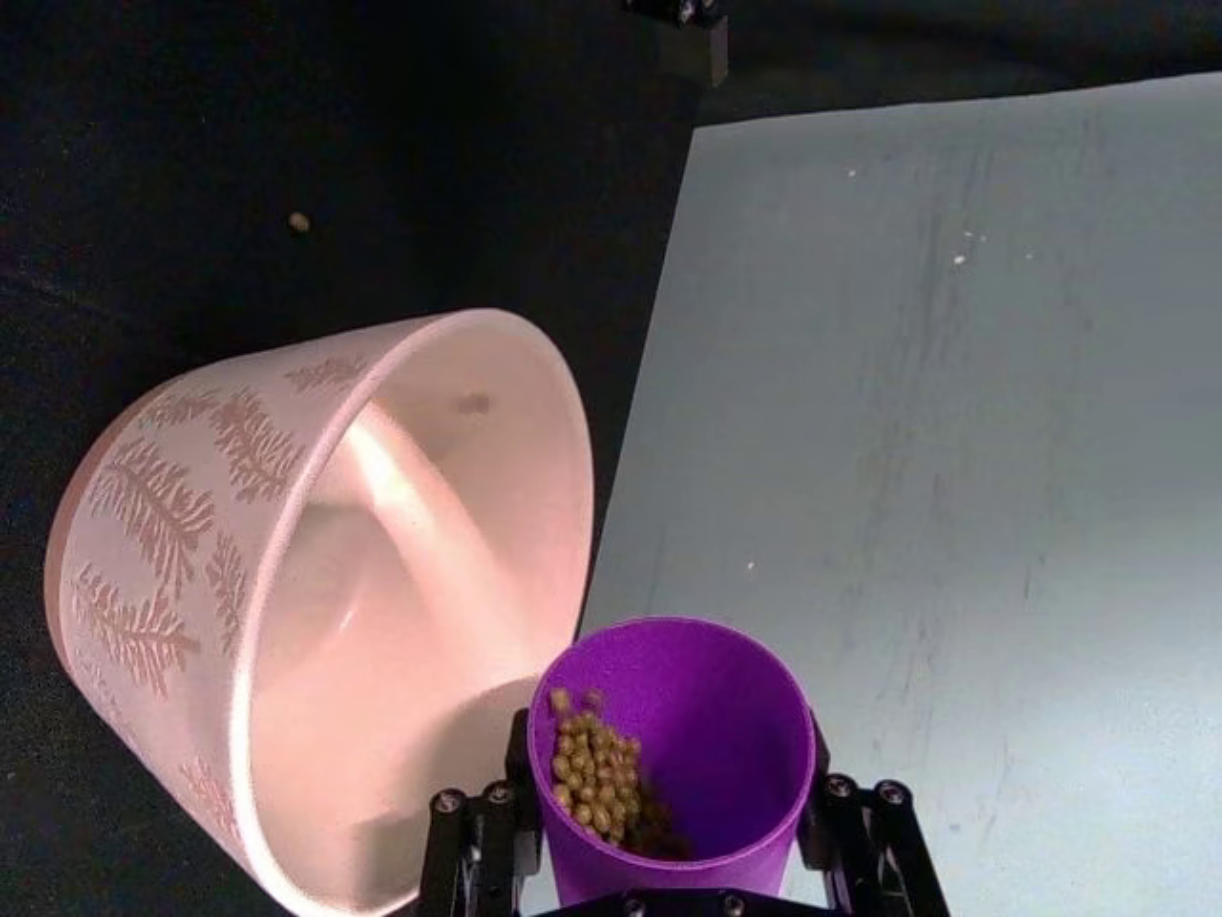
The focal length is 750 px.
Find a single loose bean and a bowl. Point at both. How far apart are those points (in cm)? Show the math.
Single loose bean: pixel (296, 222), depth ≈ 20.5 cm
Bowl: pixel (189, 514), depth ≈ 12.8 cm
Difference in the image plane ≈ 7.6 cm
Depth difference = 20.5 − 12.8 = 7.7 cm
Straight-line distance = √(difference in the image plane² + depth difference²) = √(7.6² + 7.7²) = 10.8 cm
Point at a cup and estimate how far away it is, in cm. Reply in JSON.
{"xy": [716, 736], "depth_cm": 15.9}
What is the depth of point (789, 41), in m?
0.701
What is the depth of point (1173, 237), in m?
0.662
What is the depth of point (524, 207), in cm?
32.0
